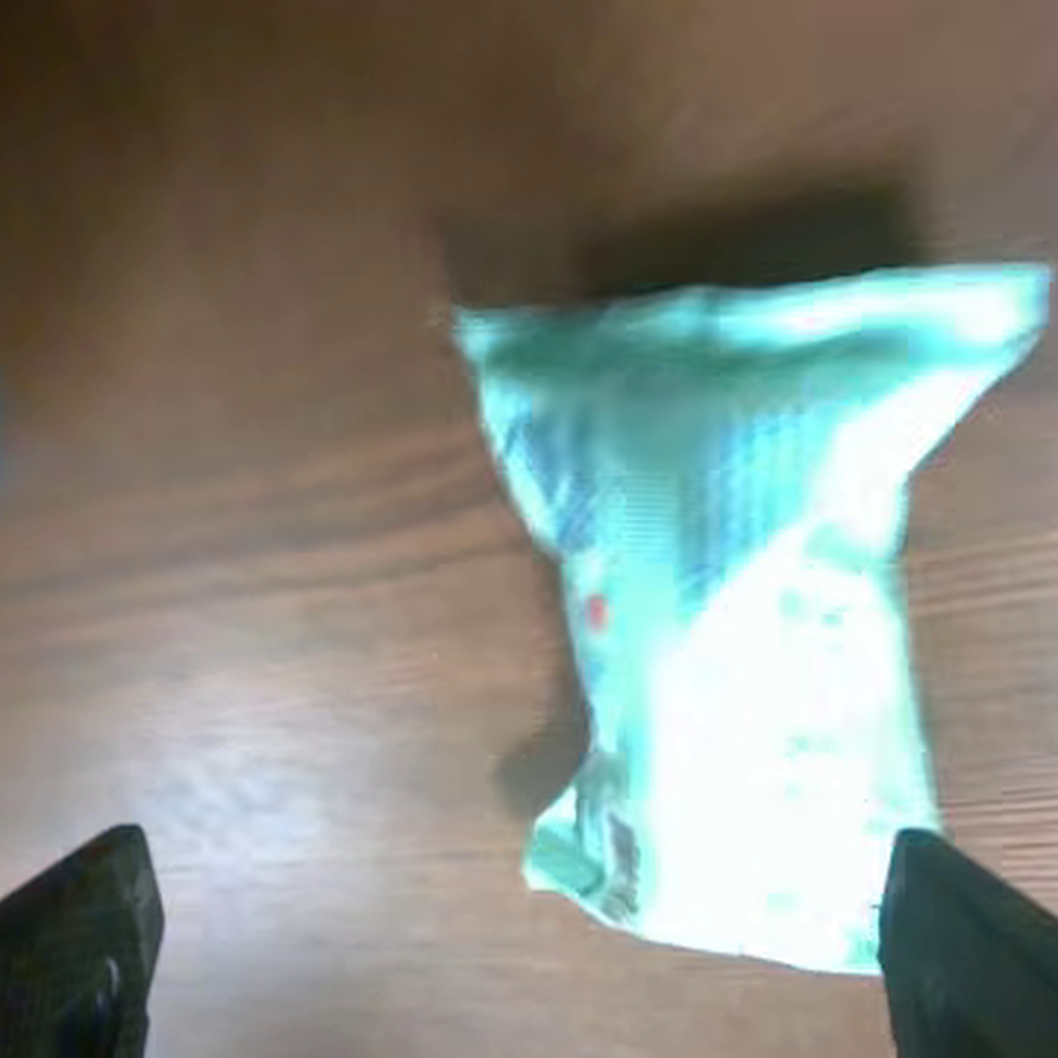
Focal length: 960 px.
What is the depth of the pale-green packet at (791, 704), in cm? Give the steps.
Real size ≈ 10.8 cm
Edges: (750, 288), (817, 966)
Size in pixels = √((817 − 750)² + (966 − 288)²) = 681 px
Distance from the camera = focal length × real size / size in pixels = 960 × 10.8 / 681 = 15.2 cm
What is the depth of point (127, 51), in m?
0.176
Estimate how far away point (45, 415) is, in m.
0.217
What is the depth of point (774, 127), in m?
0.144
